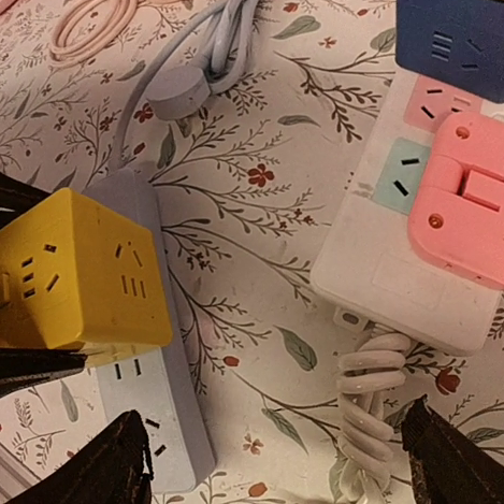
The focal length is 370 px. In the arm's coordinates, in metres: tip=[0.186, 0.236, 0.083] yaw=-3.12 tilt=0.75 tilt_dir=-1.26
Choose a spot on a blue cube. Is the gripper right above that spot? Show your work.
Blue cube: at (463, 39)
Spot straight below the gripper: (316, 393)
Error right in the picture: about 0.080 m
Error up in the picture: about 0.135 m
Picture right, in the arm's axes = (cos(yaw), sin(yaw)) = (cos(-3.12), sin(-3.12)) = (-1.000, -0.022)
Picture up, in the arm's axes = (-sin(yaw), cos(yaw)) = (0.022, -1.000)
Move = error right * picture right + error up * picture up = 0.080 * (-1.000, -0.022) + 0.135 * (0.022, -1.000) = (-0.077, -0.137) m
New position = tip + move = (0.186, 0.236) + (-0.077, -0.137) = (0.109, 0.099) m
Distance to move = sqrt((-0.077)^2 + (-0.137)^2) = 0.157 m
Lined up (within 0.02 m)? 0.157 >= 0.02, so no
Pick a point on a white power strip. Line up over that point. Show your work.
White power strip: at (150, 383)
Spot straight below the gripper: (316, 393)
Error right in the picture: about -0.072 m
Error up in the picture: about 0.007 m
Picture right, in the arm's axes = (cos(yaw), sin(yaw)) = (cos(-3.12), sin(-3.12)) = (-1.000, -0.022)
Picture up, in the arm's axes = (-sin(yaw), cos(yaw)) = (0.022, -1.000)
Move = error right * picture right + error up * picture up = -0.072 * (-1.000, -0.022) + 0.007 * (0.022, -1.000) = (0.072, -0.005) m
New position = tip + move = (0.186, 0.236) + (0.072, -0.005) = (0.258, 0.231) m
Distance to move = sqrt(0.072^2 + (-0.005)^2) = 0.072 m
Lined up to begin with (within 0.02 m)? 0.072 >= 0.02, so no
